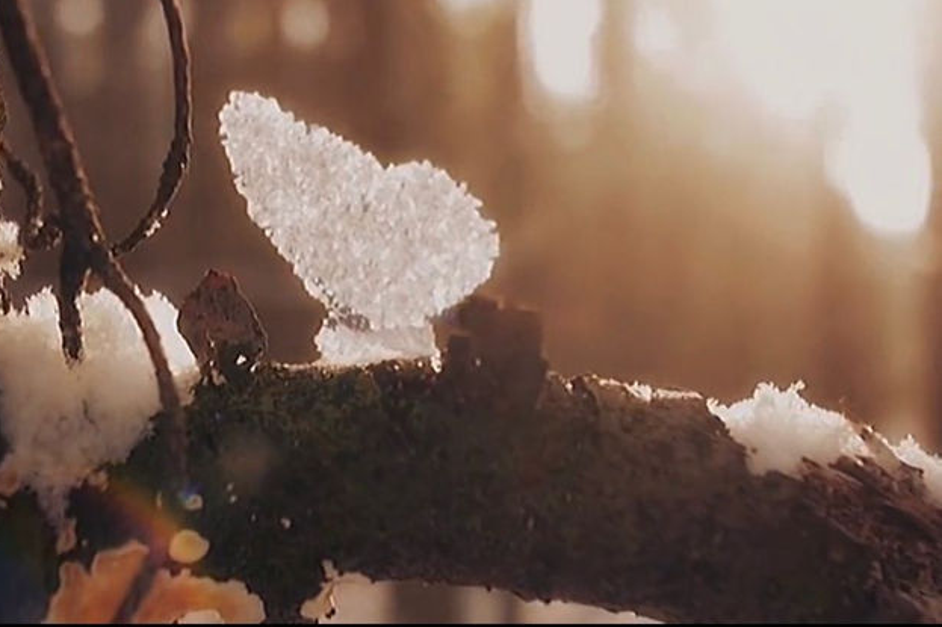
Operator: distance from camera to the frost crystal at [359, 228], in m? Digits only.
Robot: 0.335
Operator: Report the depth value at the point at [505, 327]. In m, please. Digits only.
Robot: 0.308
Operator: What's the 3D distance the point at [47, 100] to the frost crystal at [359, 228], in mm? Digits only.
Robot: 51
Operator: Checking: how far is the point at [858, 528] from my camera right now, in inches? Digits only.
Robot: 12.3
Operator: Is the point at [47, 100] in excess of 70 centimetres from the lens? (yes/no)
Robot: No
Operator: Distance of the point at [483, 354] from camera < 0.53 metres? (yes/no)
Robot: Yes
